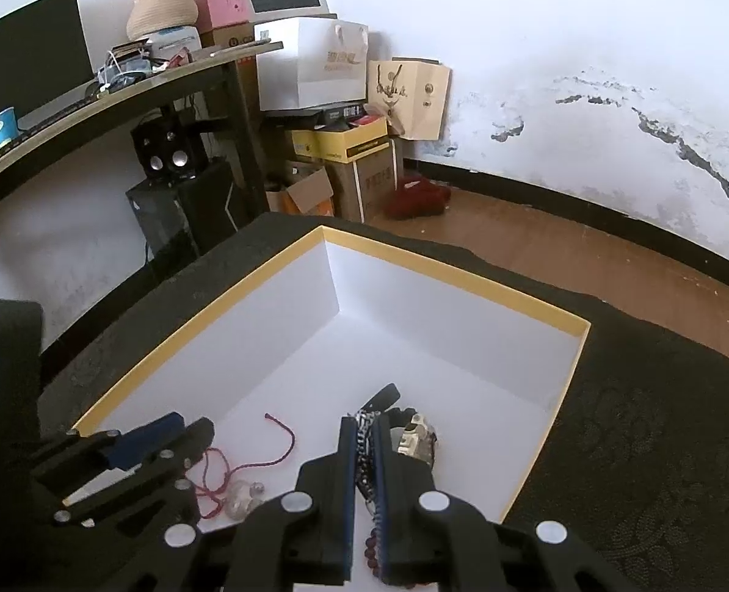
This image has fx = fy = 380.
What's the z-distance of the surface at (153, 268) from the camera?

About 127.4 cm.

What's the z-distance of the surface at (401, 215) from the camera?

About 146.5 cm.

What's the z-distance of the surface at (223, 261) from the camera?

About 52.3 cm.

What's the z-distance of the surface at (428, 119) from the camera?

About 140.0 cm.

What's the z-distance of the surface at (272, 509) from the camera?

About 7.1 cm.

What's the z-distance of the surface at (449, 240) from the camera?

About 133.0 cm.

